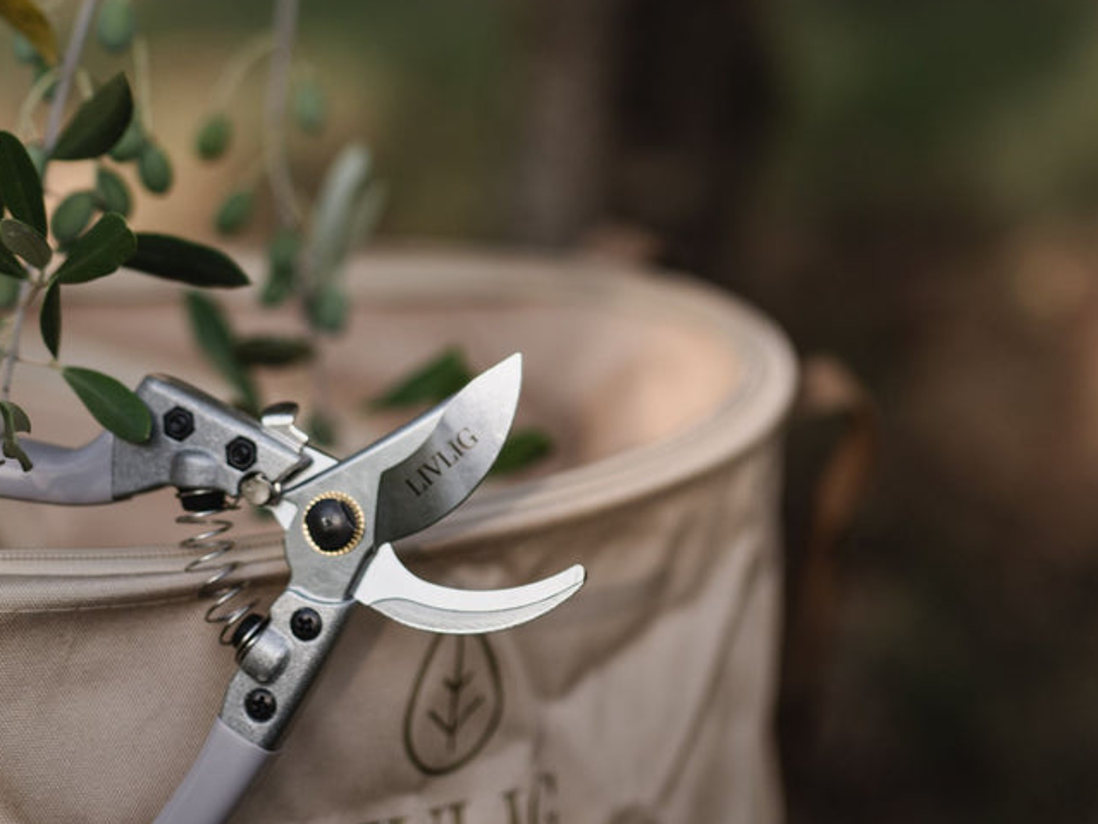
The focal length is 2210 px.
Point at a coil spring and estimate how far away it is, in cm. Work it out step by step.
Location: (217, 573)
Opposite edges: (197, 515), (236, 632)
Apparent size = √((236 - 197)² + (632 - 515)²) = 123 px
True size ≈ 2.9 cm
Distance = focal length × true size / apparent size = 2210 × 2.9 / 123 = 52.1 cm
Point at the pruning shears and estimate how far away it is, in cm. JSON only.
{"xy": [277, 640], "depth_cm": 52.1}
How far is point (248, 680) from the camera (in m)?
0.523
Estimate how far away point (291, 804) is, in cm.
54.9
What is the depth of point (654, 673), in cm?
63.2
